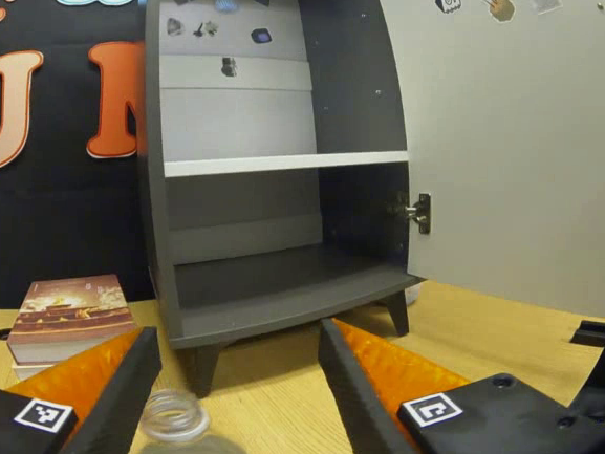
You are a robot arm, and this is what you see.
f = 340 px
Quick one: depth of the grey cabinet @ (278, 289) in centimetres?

47.0 cm.

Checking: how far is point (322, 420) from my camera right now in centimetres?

35.3 cm.

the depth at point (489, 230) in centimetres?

35.9 cm.

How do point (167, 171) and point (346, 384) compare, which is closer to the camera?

Point (346, 384).

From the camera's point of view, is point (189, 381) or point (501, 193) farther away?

Point (189, 381).

